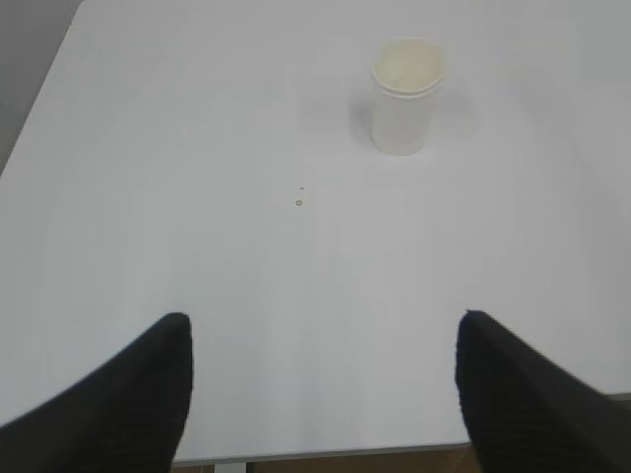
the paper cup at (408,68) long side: 108 millimeters.
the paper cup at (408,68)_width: 54 millimeters.
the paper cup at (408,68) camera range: 467 millimeters.
